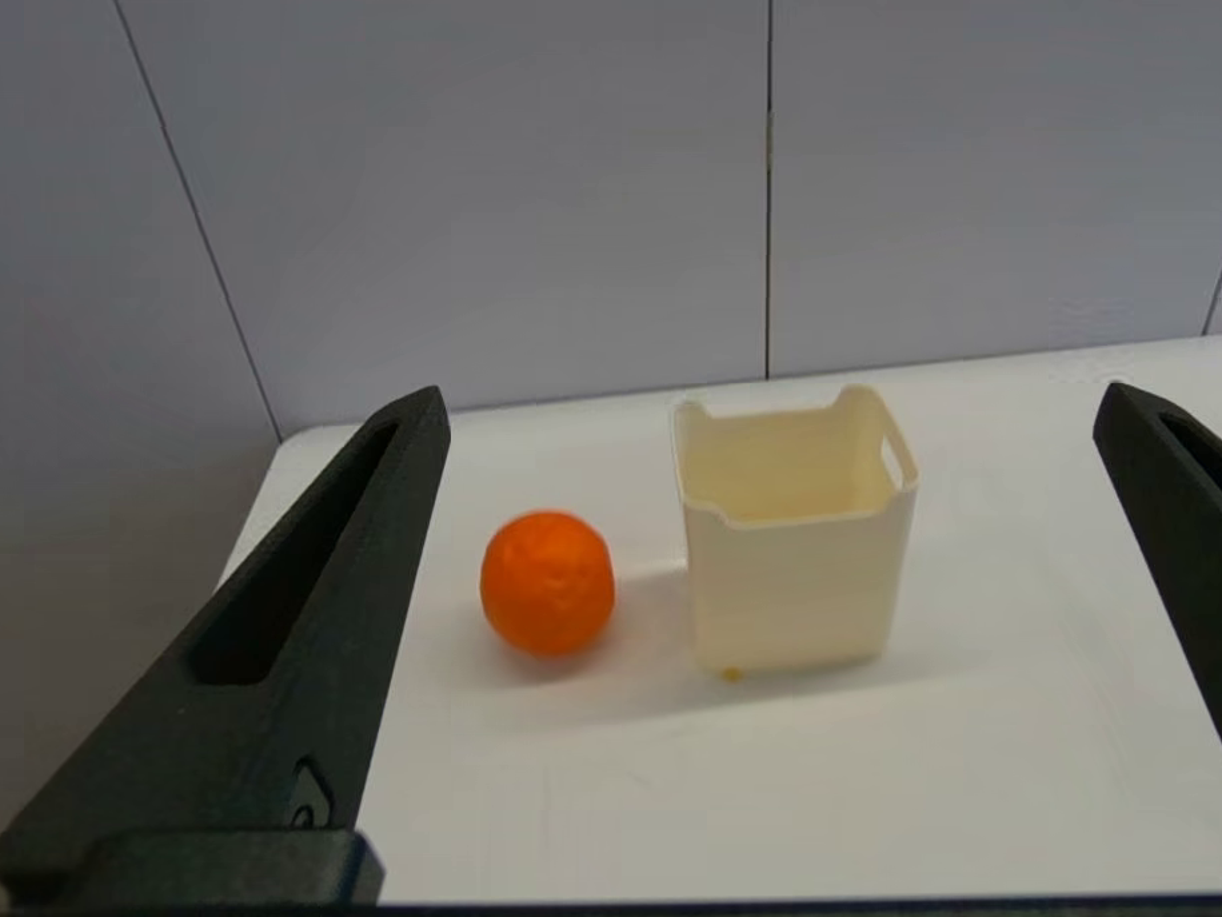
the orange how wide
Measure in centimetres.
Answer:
7.1
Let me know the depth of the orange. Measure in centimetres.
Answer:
45.1
